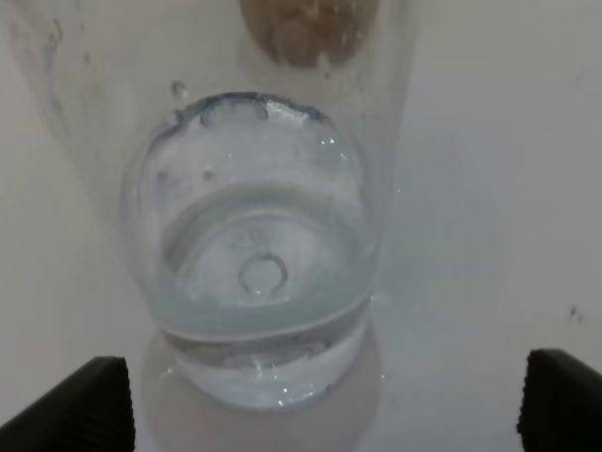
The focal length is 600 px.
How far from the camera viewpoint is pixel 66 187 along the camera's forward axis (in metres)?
0.184

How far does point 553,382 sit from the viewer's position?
0.102m

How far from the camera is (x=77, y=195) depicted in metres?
0.182

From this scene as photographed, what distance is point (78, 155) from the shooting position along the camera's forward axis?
0.192 m

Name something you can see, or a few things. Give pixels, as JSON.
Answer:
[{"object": "bottle", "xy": [253, 284]}]

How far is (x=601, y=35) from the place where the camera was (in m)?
0.232

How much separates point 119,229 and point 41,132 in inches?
2.05

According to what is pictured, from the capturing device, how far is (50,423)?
8.7cm

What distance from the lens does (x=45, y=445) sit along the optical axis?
83 mm

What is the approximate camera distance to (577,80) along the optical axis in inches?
8.37

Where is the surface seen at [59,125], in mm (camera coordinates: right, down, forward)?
(-80, -33, 201)

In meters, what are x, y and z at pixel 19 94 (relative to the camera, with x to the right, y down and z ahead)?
(-0.097, -0.045, 0.210)
